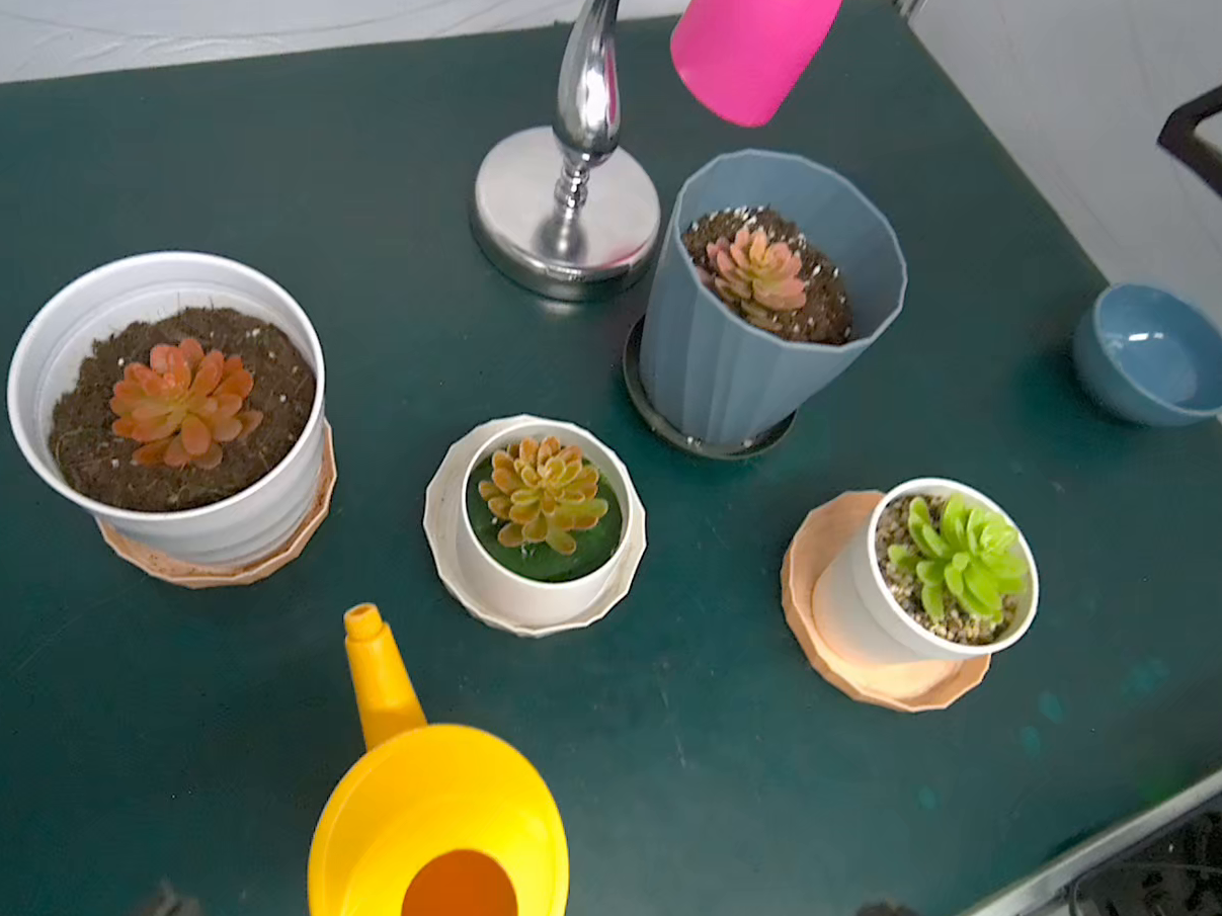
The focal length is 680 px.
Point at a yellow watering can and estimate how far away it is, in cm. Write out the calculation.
Location: (439, 870)
Edges: (314, 840), (567, 878)
Size in pixels = √((567 − 314)² + (878 − 840)²) = 256 px
True size ≈ 9.4 cm
Distance from the camera = focal length × true size ÷ size in pixels = 680 × 9.4 ÷ 256 = 25.0 cm
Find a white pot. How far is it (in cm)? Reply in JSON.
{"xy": [237, 529], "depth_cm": 30.7}
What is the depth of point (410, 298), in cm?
48.1
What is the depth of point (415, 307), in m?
0.479
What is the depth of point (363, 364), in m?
0.456
